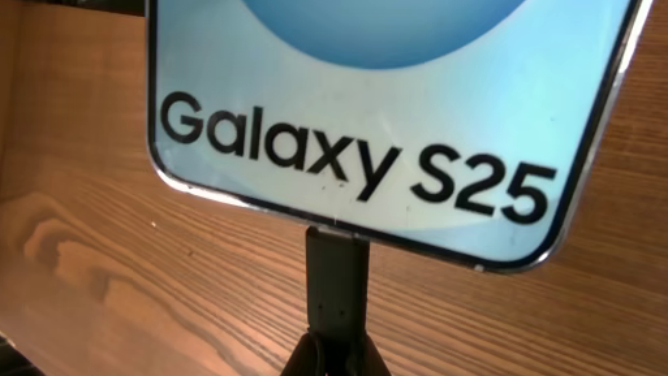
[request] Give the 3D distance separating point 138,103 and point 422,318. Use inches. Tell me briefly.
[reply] The real-world distance between point 138,103 and point 422,318 is approximately 15.7 inches.
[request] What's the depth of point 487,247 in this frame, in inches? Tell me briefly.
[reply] Measured from the camera, point 487,247 is 2.4 inches away.
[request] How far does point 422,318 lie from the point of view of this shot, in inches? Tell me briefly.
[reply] The distance from the camera to point 422,318 is 11.9 inches.
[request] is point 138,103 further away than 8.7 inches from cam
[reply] Yep.
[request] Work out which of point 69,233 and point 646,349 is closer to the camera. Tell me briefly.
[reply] Of point 69,233 and point 646,349, the shallower in depth is point 646,349.
